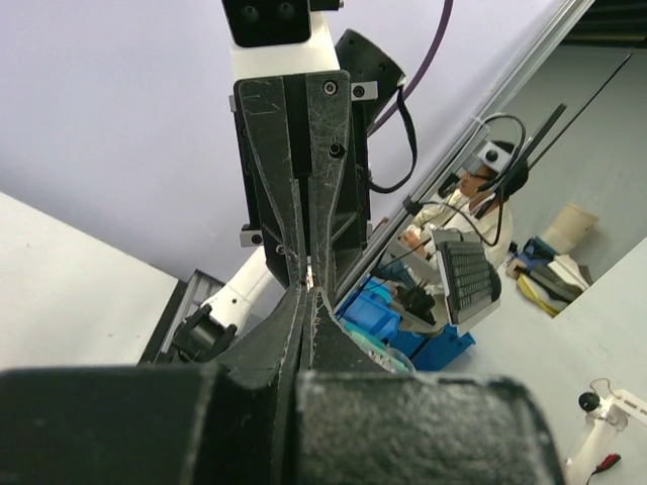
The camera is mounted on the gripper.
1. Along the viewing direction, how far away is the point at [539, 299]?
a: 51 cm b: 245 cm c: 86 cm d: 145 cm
b
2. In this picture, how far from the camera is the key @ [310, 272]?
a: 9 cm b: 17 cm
b
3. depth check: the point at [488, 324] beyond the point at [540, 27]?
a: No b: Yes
b
